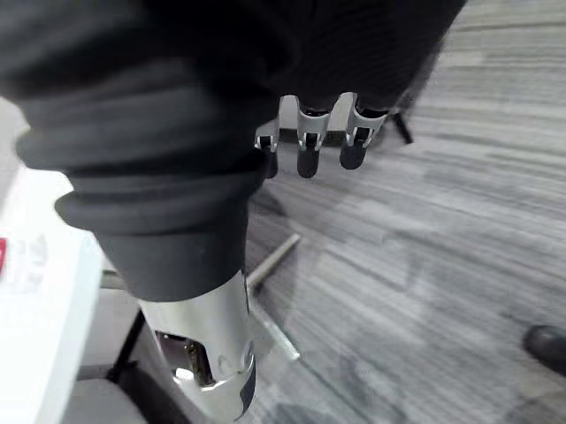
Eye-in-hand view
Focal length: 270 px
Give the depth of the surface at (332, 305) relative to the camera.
696 millimeters.
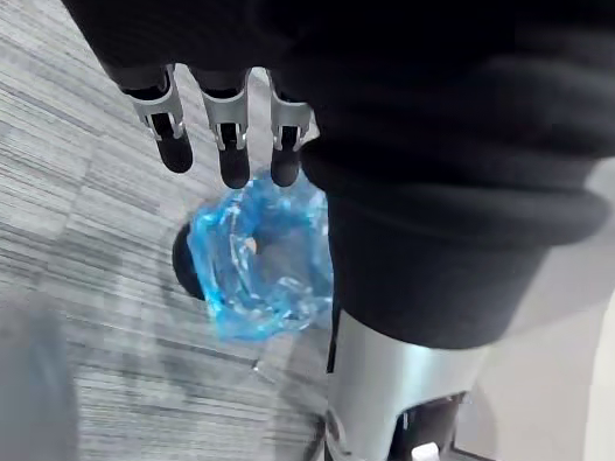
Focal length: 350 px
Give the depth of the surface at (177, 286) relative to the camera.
622 millimeters.
